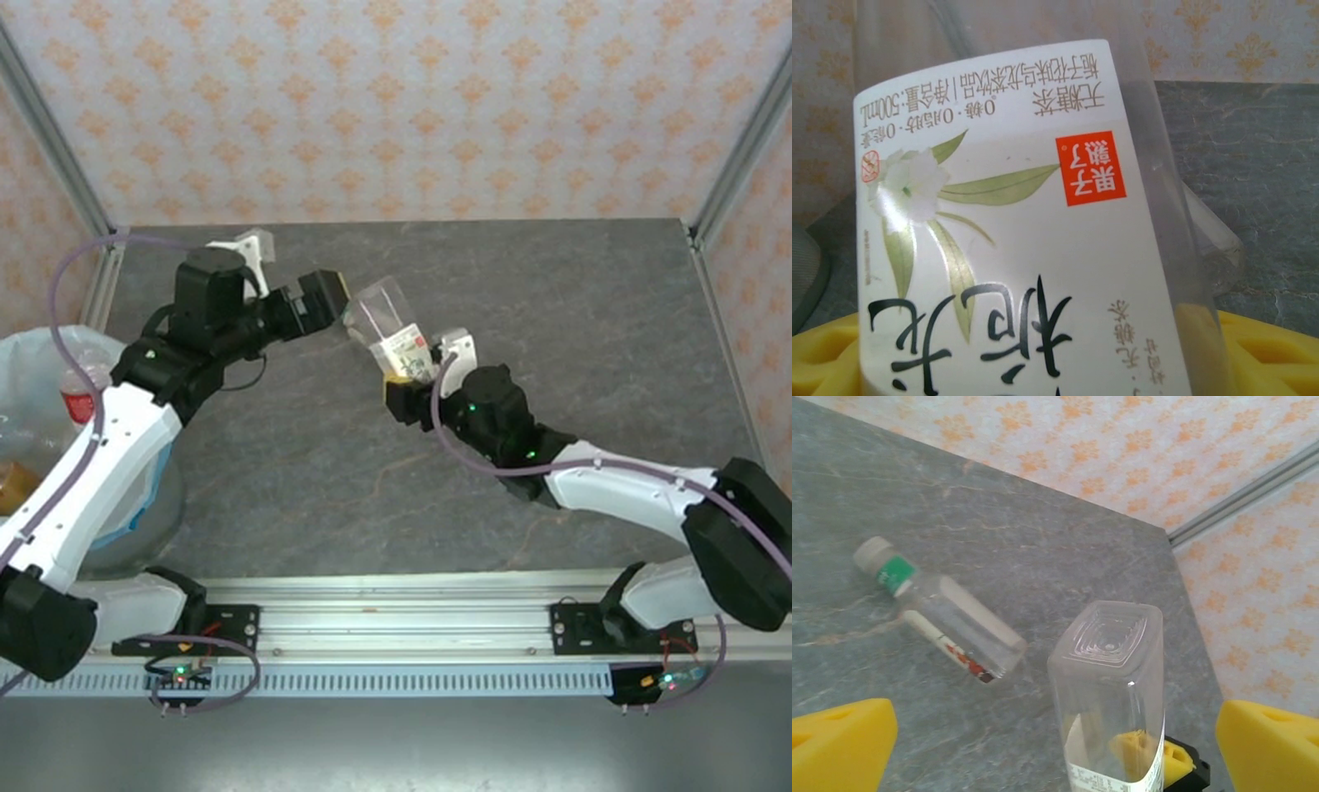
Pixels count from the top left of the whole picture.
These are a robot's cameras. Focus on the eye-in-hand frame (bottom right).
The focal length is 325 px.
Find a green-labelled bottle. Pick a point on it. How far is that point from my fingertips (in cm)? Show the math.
Where the fingertips would meet: at (1055, 715), depth ≈ 9.4 cm
Green-labelled bottle: at (941, 615), depth ≈ 33.7 cm
Forward = object depth - fingertip depth = 33.7 - 9.4 = 24.3 cm
Right of the fingertips ≈ -11.6 cm
Down from the fingertips ≈ -1.4 cm
Distance = √(forward² + right² + down²) = √(24.3² + (-11.6)² + (-1.4)²) = 27.0 cm
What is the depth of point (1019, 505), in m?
0.56
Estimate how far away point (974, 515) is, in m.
0.49
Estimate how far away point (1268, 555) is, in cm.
70.6
